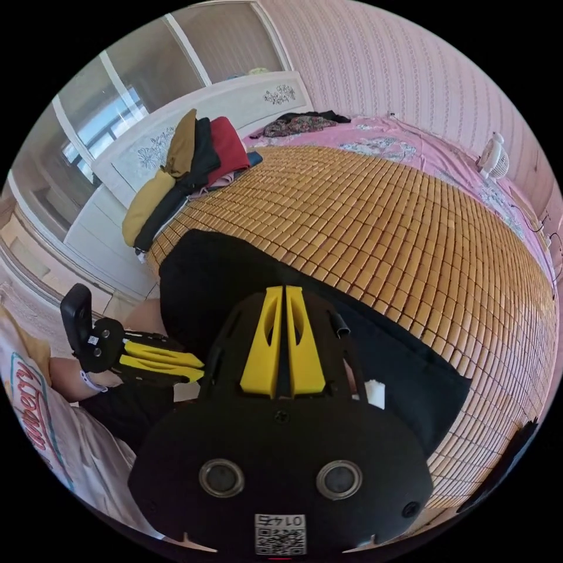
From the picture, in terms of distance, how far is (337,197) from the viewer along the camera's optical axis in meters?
0.384

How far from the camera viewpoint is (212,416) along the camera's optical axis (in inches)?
1.65

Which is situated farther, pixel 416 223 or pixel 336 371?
pixel 416 223

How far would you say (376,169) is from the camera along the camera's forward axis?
401 mm

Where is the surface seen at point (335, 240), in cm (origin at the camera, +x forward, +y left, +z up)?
(32.7, -11.0, 9.7)

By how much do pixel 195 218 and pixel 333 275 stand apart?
51.1cm

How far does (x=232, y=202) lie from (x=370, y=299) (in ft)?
1.640

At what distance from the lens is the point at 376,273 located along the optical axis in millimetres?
272

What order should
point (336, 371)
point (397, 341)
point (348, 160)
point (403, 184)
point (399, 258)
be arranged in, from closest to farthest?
point (336, 371)
point (397, 341)
point (399, 258)
point (403, 184)
point (348, 160)

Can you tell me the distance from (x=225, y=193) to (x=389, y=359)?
0.676 m

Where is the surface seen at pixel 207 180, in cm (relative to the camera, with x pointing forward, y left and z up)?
(50.7, 28.1, 39.7)

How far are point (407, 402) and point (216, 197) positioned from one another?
0.762 m

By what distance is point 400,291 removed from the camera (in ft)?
0.803

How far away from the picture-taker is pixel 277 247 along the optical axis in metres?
0.347

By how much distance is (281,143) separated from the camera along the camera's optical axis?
704 millimetres

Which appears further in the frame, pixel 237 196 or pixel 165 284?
pixel 237 196

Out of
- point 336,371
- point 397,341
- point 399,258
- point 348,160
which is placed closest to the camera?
point 336,371

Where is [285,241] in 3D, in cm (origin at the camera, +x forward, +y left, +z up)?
(35.4, -0.6, 9.9)

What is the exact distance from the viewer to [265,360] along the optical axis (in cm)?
6.7

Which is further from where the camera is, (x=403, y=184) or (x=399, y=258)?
(x=403, y=184)

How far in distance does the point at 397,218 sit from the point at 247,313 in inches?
15.79

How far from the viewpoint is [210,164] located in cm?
46.3

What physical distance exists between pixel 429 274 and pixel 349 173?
15.07 inches
